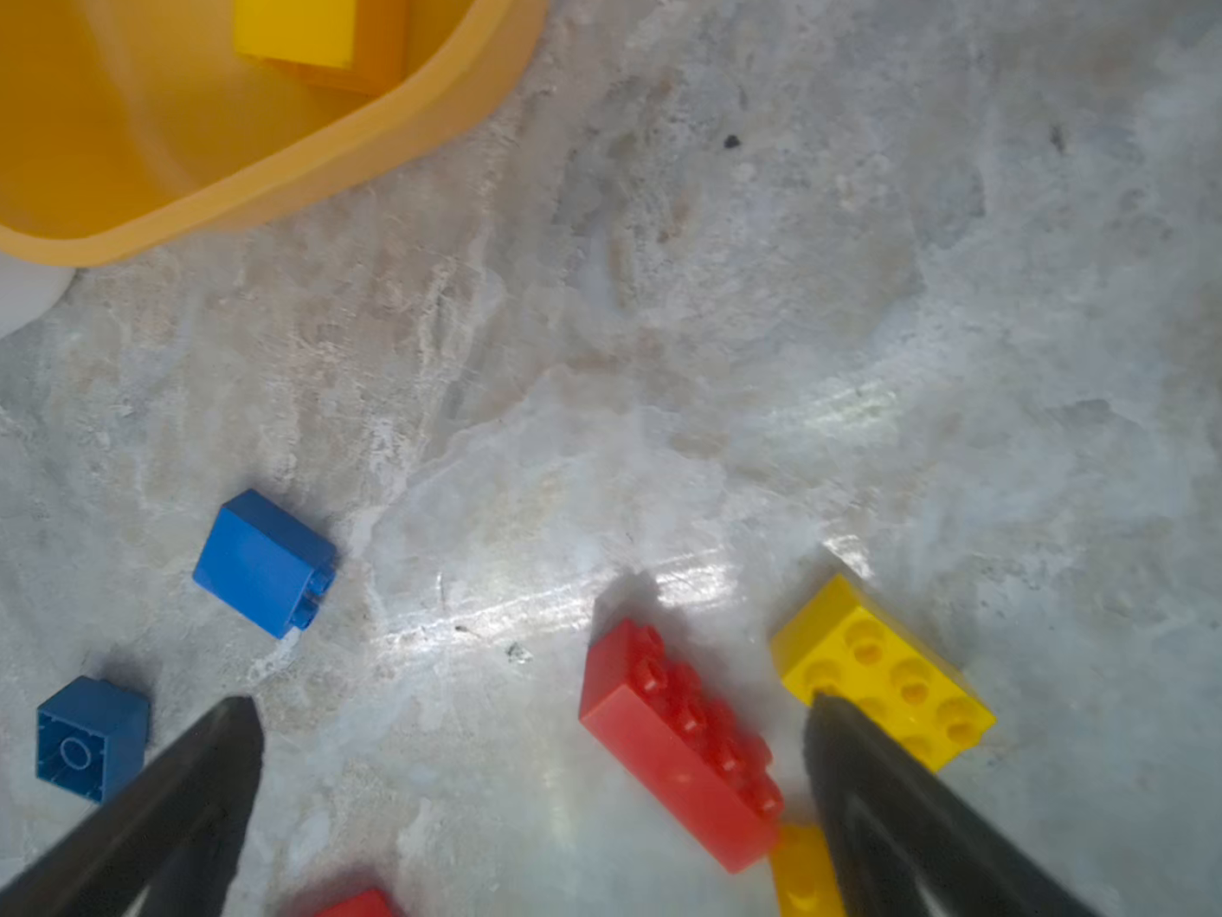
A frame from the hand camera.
camera to the red lego at [666, 731] distance pls -> 16.7 cm.
gripper aperture needed for the blue brick at [268, 561]? -> 4.3 cm.
Give the 3D distance separating the yellow tub at [26, 2] and the red lego at [666, 731]. -> 26.4 cm.
